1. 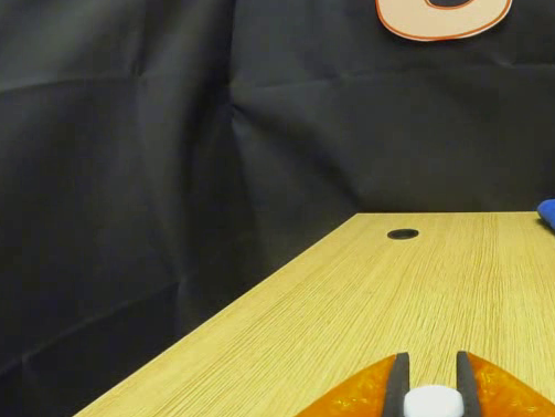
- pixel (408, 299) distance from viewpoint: 0.366m
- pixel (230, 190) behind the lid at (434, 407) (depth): 0.633m
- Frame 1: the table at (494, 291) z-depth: 0.335m
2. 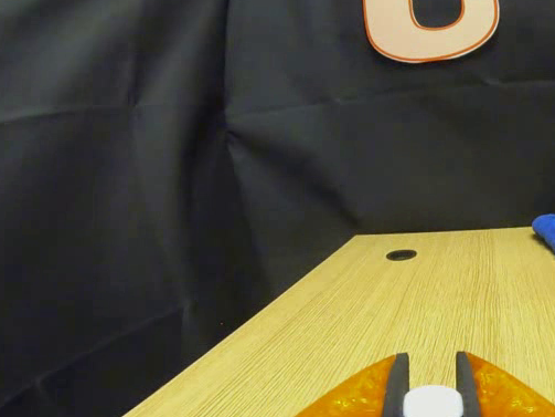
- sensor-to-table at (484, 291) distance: 0.386m
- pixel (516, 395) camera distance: 0.082m
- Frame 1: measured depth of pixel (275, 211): 0.792m
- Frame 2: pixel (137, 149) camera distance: 0.566m
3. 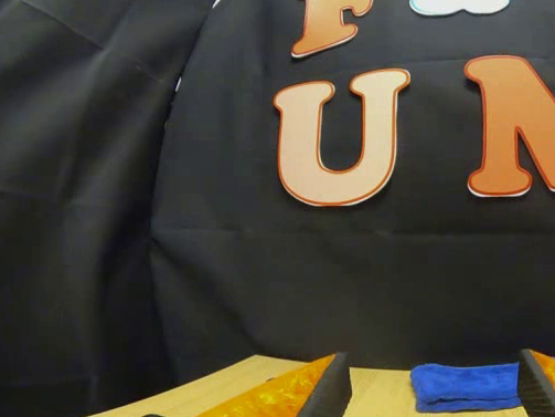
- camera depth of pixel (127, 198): 0.760m
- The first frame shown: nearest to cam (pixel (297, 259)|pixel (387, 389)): pixel (387, 389)
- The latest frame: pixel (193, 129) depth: 0.860m
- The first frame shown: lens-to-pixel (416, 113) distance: 0.621m
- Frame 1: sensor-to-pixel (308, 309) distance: 0.384m
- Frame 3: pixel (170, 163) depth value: 0.846m
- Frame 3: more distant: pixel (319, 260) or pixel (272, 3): pixel (272, 3)
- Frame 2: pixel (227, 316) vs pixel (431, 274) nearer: pixel (431, 274)
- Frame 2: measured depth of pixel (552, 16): 0.409m
